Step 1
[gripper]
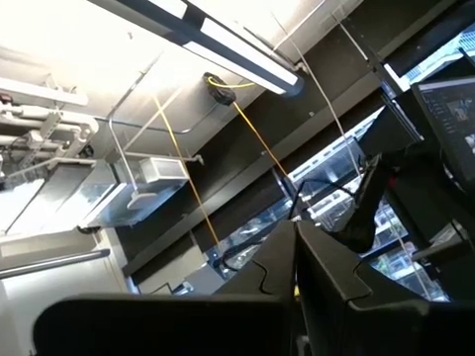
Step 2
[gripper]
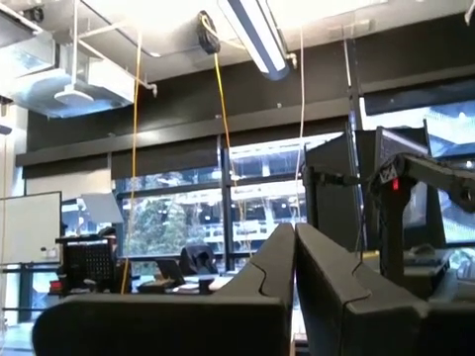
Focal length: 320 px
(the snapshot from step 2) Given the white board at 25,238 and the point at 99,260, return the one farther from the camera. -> That's the white board at 25,238.
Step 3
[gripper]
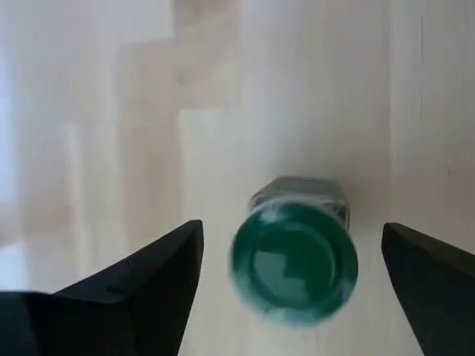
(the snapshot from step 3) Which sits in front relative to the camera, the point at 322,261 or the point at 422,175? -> Closer: the point at 322,261
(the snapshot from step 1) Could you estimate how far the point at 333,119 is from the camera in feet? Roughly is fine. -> I'd estimate 11 ft.
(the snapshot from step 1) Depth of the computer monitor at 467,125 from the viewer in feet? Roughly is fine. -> Around 4 ft.
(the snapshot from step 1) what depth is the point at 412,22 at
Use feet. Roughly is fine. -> Around 10 ft.
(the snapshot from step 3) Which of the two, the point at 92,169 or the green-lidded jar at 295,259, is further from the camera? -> Looks like the point at 92,169.
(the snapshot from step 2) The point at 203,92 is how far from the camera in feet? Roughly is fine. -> Depth: 12 ft.
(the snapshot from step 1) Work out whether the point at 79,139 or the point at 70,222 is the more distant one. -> The farther one is the point at 70,222.
